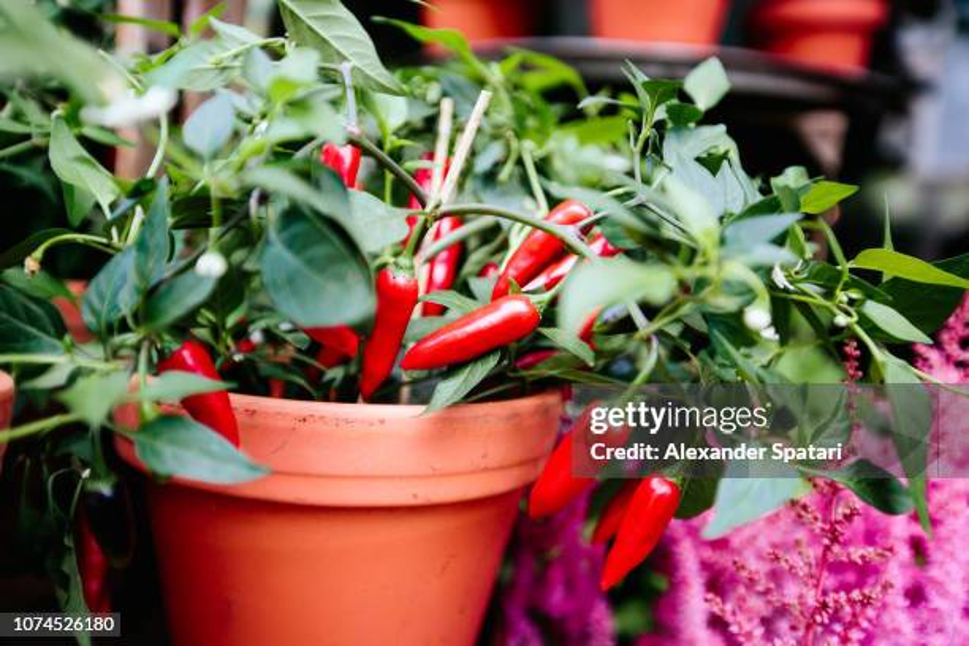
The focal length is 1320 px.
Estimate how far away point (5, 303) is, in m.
0.448
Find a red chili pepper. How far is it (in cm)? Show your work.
Position in the image: (474, 334)
Edge pixels: (401, 364), (535, 309)
Span in the image = √((535 - 401)² + (364 - 309)²) = 145 px
Real span ≈ 5.3 cm
Depth = focal length × real span / span in the image = 1320 × 5.3 / 145 = 48.2 cm
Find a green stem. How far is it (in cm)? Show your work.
Position in the image: (524, 220)
Edge pixels: (444, 206), (594, 252)
Span in the image = √((594 - 444)² + (252 - 206)²) = 157 px
Real span ≈ 5.5 cm
Depth = focal length × real span / span in the image = 1320 × 5.5 / 157 = 46.2 cm
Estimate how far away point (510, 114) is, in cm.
64.0
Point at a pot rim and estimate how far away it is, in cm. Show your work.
Position in the image: (385, 450)
Edge pixels: (122, 456), (553, 440)
Span in the image = √((553 - 122)² + (456 - 440)²) = 431 px
Real span ≈ 16.1 cm
Depth = focal length × real span / span in the image = 1320 × 16.1 / 431 = 49.3 cm
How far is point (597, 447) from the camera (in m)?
0.513
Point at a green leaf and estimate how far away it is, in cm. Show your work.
Position in the image: (909, 426)
Edge pixels: (895, 357), (927, 531)
Span in the image = √((927 - 895)² + (531 - 357)²) = 177 px
Real span ≈ 6.0 cm
Depth = focal length × real span / span in the image = 1320 × 6.0 / 177 = 44.7 cm
